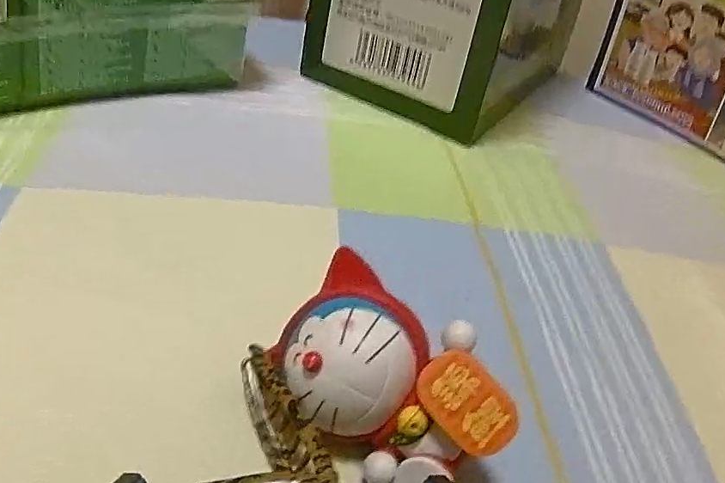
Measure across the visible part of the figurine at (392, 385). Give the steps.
Real size ≈ 6.7 cm
Edge pixels: (291, 317), (492, 453)
Apparent size = √((492 - 291)² + (453 - 317)²) = 243 px
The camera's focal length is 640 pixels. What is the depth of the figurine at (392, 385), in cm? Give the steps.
Distance from the camera = focal length × real size / apparent size = 640 × 6.7 / 243 = 17.6 cm
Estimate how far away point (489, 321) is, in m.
0.249
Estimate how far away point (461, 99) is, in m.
0.346
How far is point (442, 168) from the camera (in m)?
0.336
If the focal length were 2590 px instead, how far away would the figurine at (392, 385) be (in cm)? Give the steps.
Distance from the camera = focal length × real size / apparent size = 2590 × 6.7 / 243 = 71.4 cm
